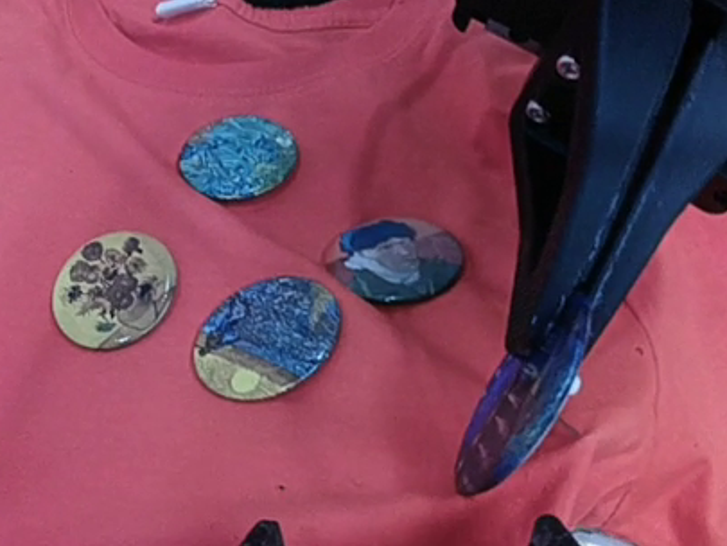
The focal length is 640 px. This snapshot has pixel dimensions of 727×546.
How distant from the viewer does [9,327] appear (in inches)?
7.39

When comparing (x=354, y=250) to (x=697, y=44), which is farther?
(x=354, y=250)

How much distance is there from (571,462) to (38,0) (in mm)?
315

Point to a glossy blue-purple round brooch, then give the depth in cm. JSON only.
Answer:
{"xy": [514, 419], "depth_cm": 11.1}

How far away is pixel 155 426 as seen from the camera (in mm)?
174

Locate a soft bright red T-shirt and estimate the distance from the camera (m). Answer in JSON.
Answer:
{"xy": [4, 519], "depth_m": 0.156}

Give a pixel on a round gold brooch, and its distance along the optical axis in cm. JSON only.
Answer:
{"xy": [113, 290], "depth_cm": 19.4}

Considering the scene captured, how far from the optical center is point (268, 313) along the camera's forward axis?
7.50 inches

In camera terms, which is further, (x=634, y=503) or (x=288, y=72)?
(x=288, y=72)

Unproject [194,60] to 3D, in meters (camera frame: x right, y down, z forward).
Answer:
(-0.073, -0.090, 0.255)

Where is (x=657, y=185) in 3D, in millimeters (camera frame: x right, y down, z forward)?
(54, -16, 108)

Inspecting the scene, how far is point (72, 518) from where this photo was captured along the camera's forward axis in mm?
158

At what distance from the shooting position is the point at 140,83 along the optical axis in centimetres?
24.6

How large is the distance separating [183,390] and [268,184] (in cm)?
7.8

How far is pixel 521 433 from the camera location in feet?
0.348

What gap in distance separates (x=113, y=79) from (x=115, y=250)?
0.090 meters

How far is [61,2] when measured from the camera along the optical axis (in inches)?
10.77

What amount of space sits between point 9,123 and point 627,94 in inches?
9.33

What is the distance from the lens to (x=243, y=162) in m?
0.224
